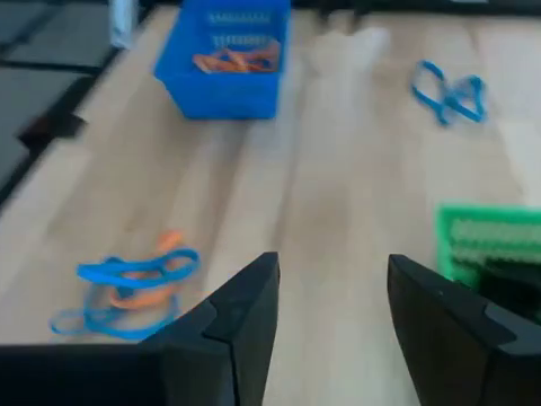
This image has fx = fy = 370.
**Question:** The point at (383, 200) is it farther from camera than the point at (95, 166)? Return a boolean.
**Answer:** false

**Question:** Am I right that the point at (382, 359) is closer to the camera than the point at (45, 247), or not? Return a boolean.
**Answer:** true

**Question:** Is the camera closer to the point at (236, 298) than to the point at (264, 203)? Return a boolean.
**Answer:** true

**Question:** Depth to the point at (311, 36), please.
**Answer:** 17.9 in from the camera.

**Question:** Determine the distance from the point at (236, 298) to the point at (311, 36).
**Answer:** Approximately 17.6 in.

